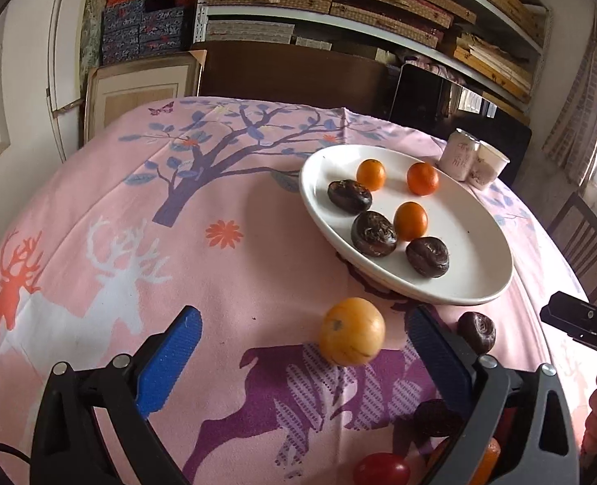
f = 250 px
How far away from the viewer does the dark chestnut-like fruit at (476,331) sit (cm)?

15.3cm

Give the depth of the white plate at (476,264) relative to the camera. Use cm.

22.8cm

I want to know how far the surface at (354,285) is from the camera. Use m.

0.195m

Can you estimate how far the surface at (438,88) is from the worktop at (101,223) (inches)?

49.5in

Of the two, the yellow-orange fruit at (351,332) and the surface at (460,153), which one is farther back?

the surface at (460,153)

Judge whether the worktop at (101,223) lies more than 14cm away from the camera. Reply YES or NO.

YES

